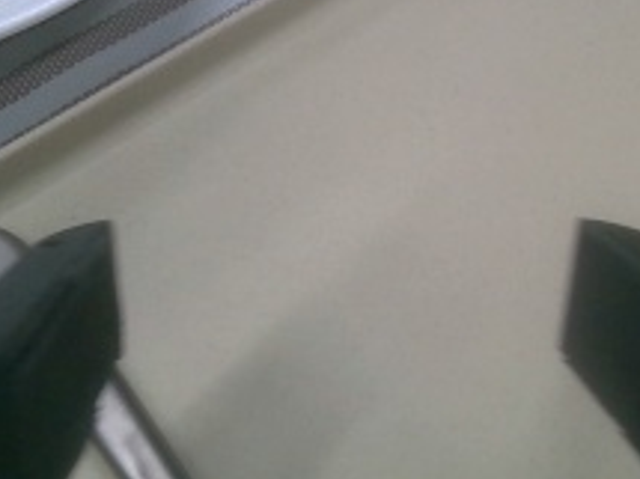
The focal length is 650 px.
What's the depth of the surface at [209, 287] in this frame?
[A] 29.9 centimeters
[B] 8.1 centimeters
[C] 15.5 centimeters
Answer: C
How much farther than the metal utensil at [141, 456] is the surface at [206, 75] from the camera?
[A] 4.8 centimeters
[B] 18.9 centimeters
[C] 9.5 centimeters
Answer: A
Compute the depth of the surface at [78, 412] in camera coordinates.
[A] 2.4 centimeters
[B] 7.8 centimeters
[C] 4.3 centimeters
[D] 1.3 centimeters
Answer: B
